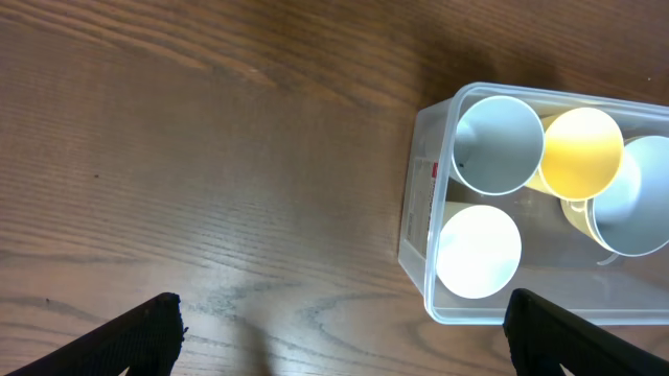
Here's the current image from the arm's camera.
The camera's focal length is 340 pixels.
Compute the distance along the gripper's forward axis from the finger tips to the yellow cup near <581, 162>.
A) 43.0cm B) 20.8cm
B
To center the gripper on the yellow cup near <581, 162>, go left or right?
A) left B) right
B
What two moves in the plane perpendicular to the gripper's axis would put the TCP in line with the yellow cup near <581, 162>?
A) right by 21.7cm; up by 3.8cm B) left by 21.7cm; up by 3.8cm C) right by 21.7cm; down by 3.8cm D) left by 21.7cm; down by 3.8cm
C
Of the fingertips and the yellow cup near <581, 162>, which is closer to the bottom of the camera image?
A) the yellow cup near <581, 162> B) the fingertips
B
